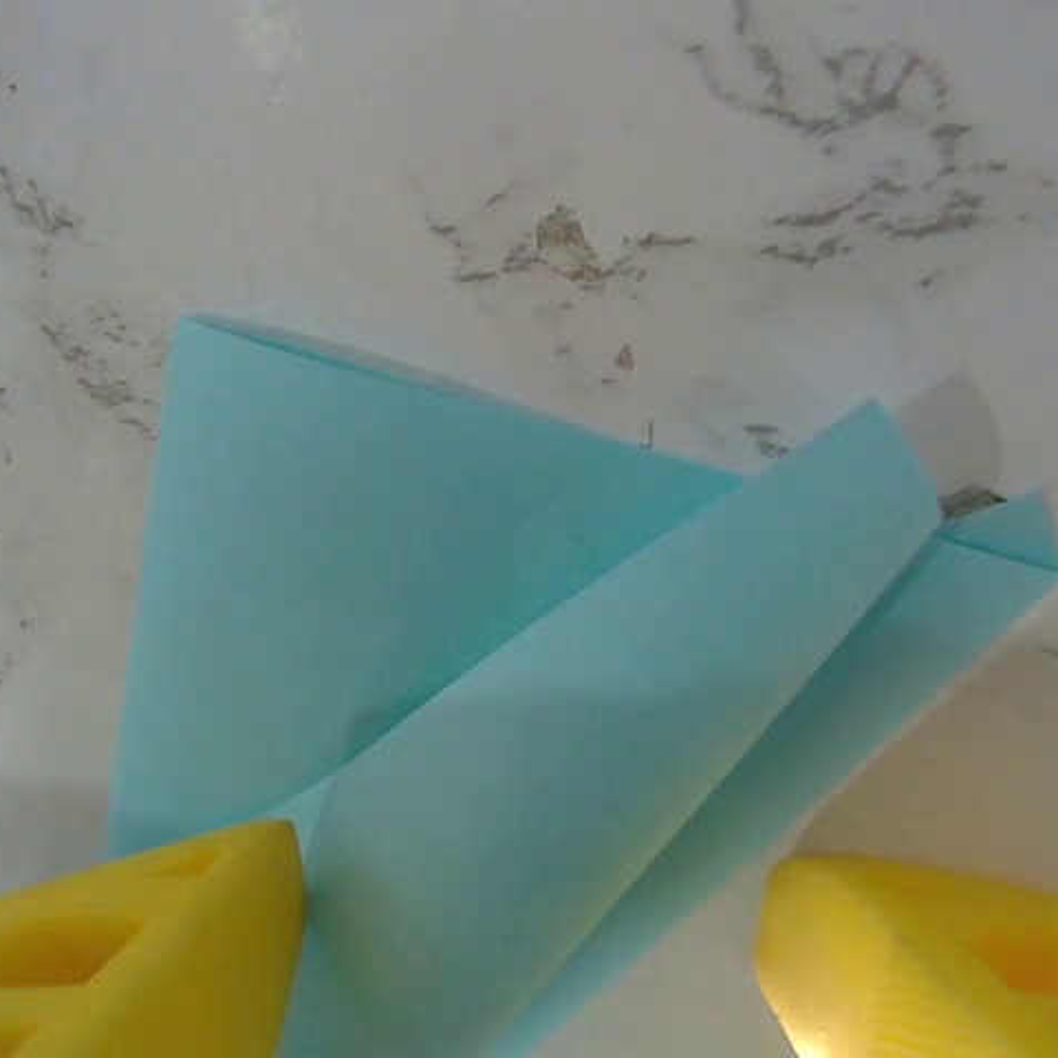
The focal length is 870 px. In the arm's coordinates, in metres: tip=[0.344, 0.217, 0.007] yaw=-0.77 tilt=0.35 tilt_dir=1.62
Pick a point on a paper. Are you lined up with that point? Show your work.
Paper: at (541, 666)
Where the gripper would land: (553, 871)
Error right in the picture ≈ 0.002 m
Error up in the picture ≈ 0.027 m
Picture right, in the arm's axes = (cos(yaw), sin(yaw)) = (cos(-0.77), sin(-0.77)) = (0.718, -0.696)
Picture up, in the arm's axes = (-sin(yaw), cos(yaw)) = (0.696, 0.718)
Move = error right * picture right + error up * picture up = 0.002 * (0.718, -0.696) + 0.027 * (0.696, 0.718) = (0.020, 0.018) m
Goal = tip + move = (0.344, 0.217) + (0.020, 0.018) = (0.364, 0.235) m
Distance to move = sqrt(0.020^2 + 0.018^2) = 0.027 m
Lined up (within 0.02 m)? 0.027 >= 0.02, so no
